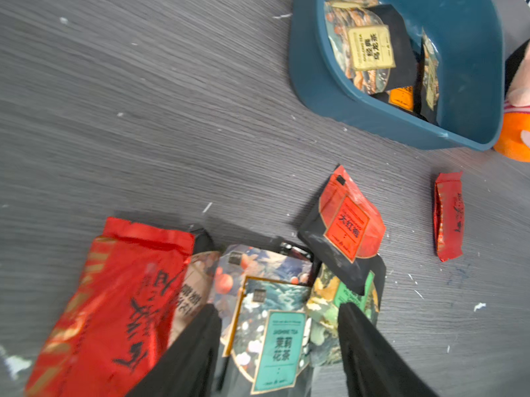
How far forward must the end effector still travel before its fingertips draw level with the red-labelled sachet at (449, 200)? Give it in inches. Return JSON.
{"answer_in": 7.2}
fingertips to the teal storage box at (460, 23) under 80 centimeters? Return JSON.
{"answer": true}
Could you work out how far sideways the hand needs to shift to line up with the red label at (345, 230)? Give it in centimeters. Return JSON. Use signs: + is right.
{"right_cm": 6.6}
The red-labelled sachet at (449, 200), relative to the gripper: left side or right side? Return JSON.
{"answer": "right"}
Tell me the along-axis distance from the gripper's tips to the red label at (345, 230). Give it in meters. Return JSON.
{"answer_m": 0.103}
